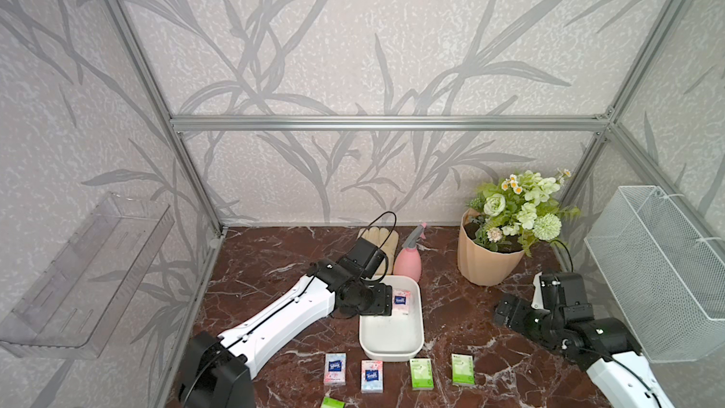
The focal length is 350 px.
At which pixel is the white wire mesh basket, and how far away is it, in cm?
(677, 294), 63.2 cm
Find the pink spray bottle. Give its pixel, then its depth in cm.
(408, 259), 98.9 cm
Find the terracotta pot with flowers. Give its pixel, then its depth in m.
(507, 218), 0.875 m
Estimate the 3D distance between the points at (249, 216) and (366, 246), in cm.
72.9
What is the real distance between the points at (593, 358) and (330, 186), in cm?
87.4
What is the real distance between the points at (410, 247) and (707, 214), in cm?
63.1
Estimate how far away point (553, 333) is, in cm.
59.6
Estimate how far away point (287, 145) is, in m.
1.037
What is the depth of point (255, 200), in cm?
119.1
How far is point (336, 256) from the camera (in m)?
1.152
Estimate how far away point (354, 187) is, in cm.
115.4
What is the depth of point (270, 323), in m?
0.500
